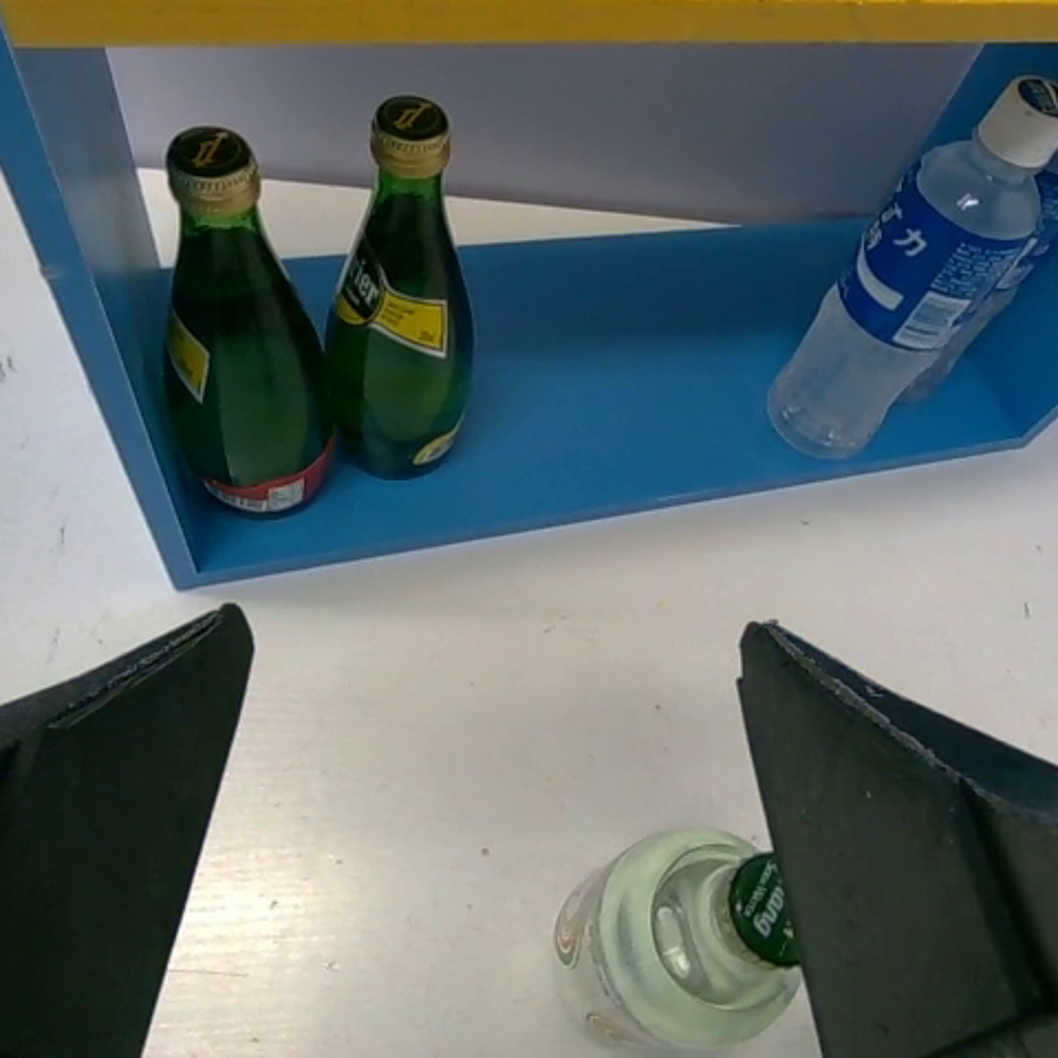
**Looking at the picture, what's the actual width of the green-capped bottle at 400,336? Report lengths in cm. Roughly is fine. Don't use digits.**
five centimetres

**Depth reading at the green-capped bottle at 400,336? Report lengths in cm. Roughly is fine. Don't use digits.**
thirty-six centimetres

